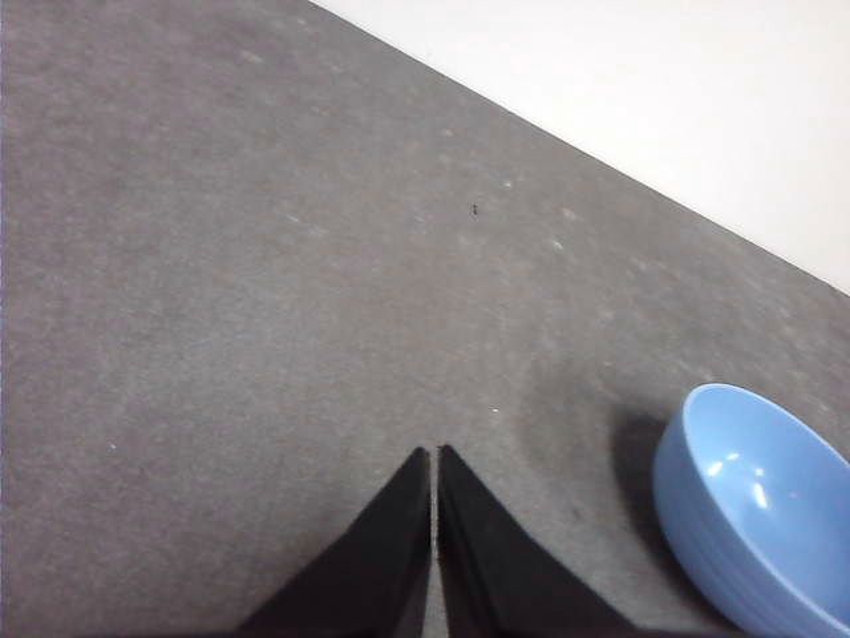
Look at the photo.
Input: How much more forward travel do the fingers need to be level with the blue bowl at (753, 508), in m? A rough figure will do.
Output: About 0.17 meters along the axis.
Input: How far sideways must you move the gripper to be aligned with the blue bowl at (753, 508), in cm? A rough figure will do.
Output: Estimate: 17 centimeters right.
